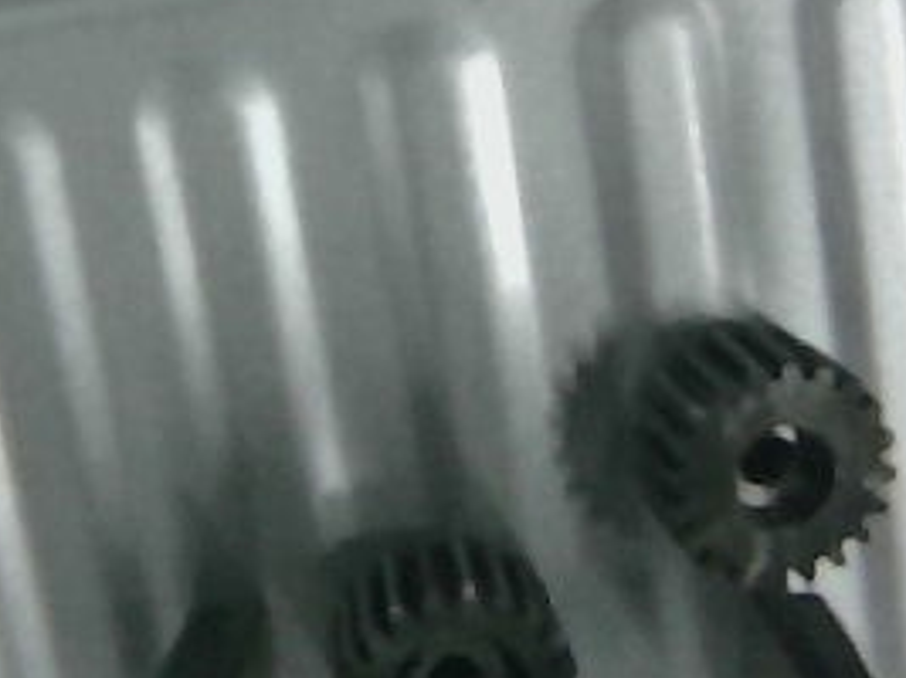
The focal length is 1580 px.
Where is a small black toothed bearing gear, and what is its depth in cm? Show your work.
Location: (453, 659)
Edge pixels: (334, 669), (575, 669)
Apparent size = 575 − 334 = 241 px
True size ≈ 2.2 cm
Distance from the camera = focal length × true size ÷ apparent size = 1580 × 2.2 ÷ 241 = 14.4 cm
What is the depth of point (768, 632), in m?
0.148
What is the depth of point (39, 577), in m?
0.153
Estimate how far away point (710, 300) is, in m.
0.153
